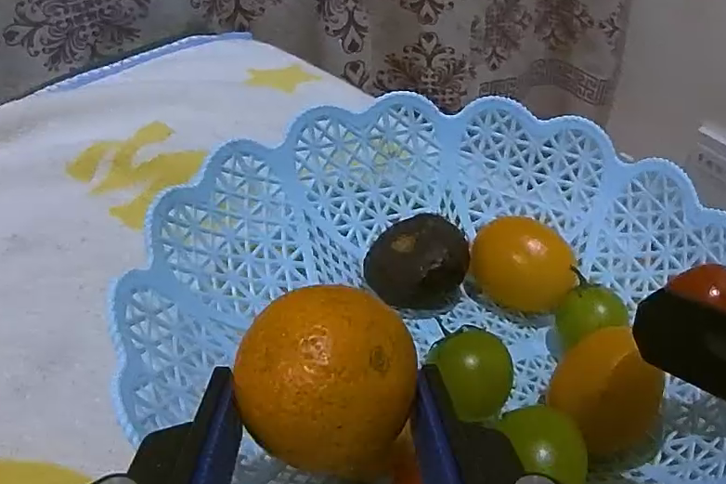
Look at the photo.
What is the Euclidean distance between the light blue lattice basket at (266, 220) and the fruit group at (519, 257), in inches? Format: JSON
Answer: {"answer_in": 3.9}
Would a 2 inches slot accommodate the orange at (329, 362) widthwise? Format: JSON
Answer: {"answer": true}
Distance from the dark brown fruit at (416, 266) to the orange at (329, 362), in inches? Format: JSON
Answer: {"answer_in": 4.5}
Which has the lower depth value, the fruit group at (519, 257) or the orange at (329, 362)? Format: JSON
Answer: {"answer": "orange"}
